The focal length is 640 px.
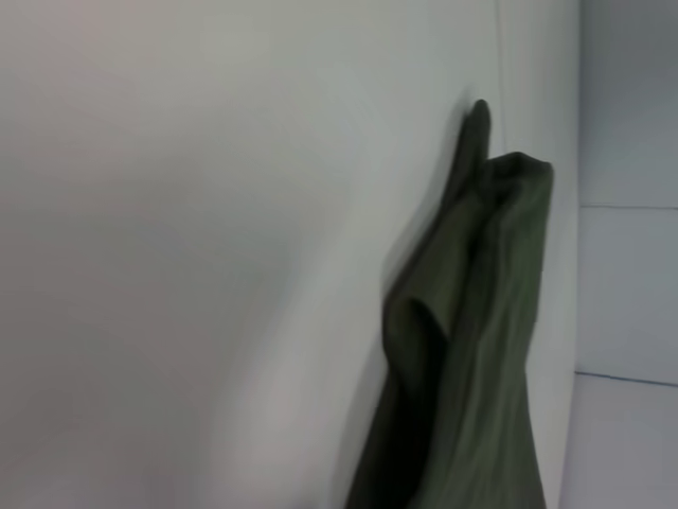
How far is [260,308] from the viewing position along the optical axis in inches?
5.78

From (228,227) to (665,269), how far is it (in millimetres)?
1128

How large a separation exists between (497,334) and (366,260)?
8.6cm

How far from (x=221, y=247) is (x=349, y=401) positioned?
0.088 m

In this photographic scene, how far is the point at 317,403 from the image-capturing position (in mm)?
179

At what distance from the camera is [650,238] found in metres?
1.072

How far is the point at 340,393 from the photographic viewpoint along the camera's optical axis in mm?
194

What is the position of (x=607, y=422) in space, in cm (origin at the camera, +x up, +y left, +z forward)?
(-30.3, -50.9, 120.4)

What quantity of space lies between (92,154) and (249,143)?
0.046 m

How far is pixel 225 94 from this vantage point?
0.427 ft

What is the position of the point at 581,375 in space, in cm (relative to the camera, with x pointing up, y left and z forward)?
(-23.4, -49.6, 129.5)

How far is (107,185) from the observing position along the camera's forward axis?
0.102m

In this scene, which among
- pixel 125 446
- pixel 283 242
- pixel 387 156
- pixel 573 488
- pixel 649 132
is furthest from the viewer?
pixel 573 488

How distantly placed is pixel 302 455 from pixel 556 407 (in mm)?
835

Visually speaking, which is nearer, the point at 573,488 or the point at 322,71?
the point at 322,71

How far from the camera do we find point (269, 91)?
14.6cm

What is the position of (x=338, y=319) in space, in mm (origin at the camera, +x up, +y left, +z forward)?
(-18, -2, 189)

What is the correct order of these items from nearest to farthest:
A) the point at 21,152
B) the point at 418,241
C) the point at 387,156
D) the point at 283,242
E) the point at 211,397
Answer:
1. the point at 21,152
2. the point at 211,397
3. the point at 283,242
4. the point at 387,156
5. the point at 418,241

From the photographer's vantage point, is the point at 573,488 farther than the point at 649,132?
Yes

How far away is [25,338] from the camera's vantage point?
89 millimetres

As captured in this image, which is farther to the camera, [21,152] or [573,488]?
[573,488]

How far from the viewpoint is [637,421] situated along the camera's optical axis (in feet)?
3.907

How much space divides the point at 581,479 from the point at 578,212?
1.518 feet
